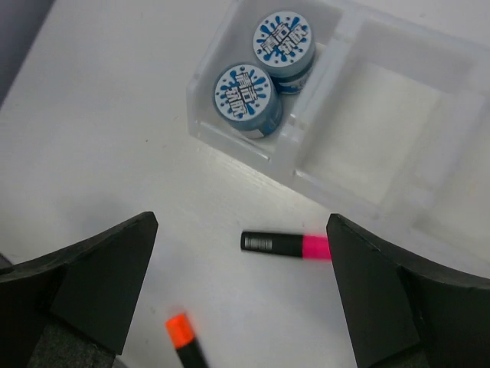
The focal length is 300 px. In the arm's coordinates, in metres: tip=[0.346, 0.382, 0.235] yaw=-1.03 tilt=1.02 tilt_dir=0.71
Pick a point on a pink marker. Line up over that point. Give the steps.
Pink marker: pixel (287, 245)
Spot straight below the gripper: (294, 220)
Offset right in the image ≈ -0.006 m
Offset up in the image ≈ -0.027 m
Image right, in the arm's axes = (cos(yaw), sin(yaw)) = (cos(-1.03), sin(-1.03)) = (0.515, -0.857)
Image up, in the arm's axes = (-sin(yaw), cos(yaw)) = (0.857, 0.515)
Move = offset right * image right + offset up * image up = -0.006 * (0.515, -0.857) + (-0.027) * (0.857, 0.515) = (-0.026, -0.009) m
Goal = tip + move = (0.346, 0.382) + (-0.026, -0.009) = (0.320, 0.373) m
Length of the move = sqrt((-0.026)^2 + (-0.009)^2) = 0.028 m
Lined up already (within 0.02 m)? 0.028 >= 0.02, so no
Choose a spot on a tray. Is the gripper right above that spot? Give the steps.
Tray: pixel (334, 73)
Spot straight below the gripper: (294, 220)
Offset right in the image ≈ 0.049 m
Offset up in the image ≈ 0.134 m
Image right, in the arm's axes = (cos(yaw), sin(yaw)) = (cos(-1.03), sin(-1.03)) = (0.515, -0.857)
Image up, in the arm's axes = (-sin(yaw), cos(yaw)) = (0.857, 0.515)
Move = offset right * image right + offset up * image up = 0.049 * (0.515, -0.857) + 0.134 * (0.857, 0.515) = (0.140, 0.027) m
Goal = tip + move = (0.346, 0.382) + (0.140, 0.027) = (0.486, 0.409) m
Length of the move = sqrt(0.140^2 + 0.027^2) = 0.143 m
Lined up (within 0.02 m)? 0.143 >= 0.02, so no
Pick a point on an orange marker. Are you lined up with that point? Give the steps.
Orange marker: pixel (182, 337)
Spot straight below the gripper: (294, 220)
Offset right in the image ≈ -0.132 m
Offset up in the image ≈ -0.139 m
Image right, in the arm's axes = (cos(yaw), sin(yaw)) = (cos(-1.03), sin(-1.03)) = (0.515, -0.857)
Image up, in the arm's axes = (-sin(yaw), cos(yaw)) = (0.857, 0.515)
Move = offset right * image right + offset up * image up = -0.132 * (0.515, -0.857) + (-0.139) * (0.857, 0.515) = (-0.187, 0.042) m
Goal = tip + move = (0.346, 0.382) + (-0.187, 0.042) = (0.159, 0.424) m
Length of the move = sqrt((-0.187)^2 + 0.042^2) = 0.192 m
Lined up (within 0.02 m)? 0.192 >= 0.02, so no
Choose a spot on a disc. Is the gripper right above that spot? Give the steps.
Disc: pixel (245, 93)
Spot straight below the gripper: (294, 220)
Offset right in the image ≈ -0.037 m
Offset up in the image ≈ 0.125 m
Image right, in the arm's axes = (cos(yaw), sin(yaw)) = (cos(-1.03), sin(-1.03)) = (0.515, -0.857)
Image up, in the arm's axes = (-sin(yaw), cos(yaw)) = (0.857, 0.515)
Move = offset right * image right + offset up * image up = -0.037 * (0.515, -0.857) + 0.125 * (0.857, 0.515) = (0.088, 0.096) m
Goal = tip + move = (0.346, 0.382) + (0.088, 0.096) = (0.434, 0.478) m
Length of the move = sqrt(0.088^2 + 0.096^2) = 0.130 m
Lined up (within 0.02 m)? 0.130 >= 0.02, so no
